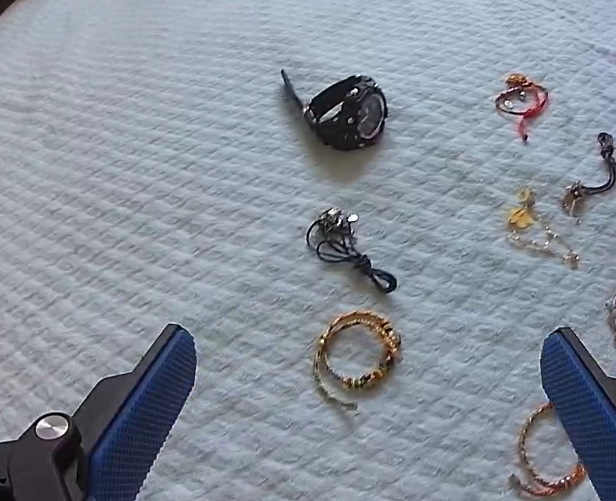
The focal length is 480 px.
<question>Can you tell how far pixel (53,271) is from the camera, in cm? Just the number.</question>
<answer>35.5</answer>
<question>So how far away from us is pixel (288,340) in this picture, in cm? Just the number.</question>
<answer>30.3</answer>
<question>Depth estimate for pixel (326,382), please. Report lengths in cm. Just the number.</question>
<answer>28.3</answer>
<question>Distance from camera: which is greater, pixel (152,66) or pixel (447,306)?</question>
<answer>pixel (152,66)</answer>
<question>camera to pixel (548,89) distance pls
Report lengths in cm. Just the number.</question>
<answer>42.3</answer>
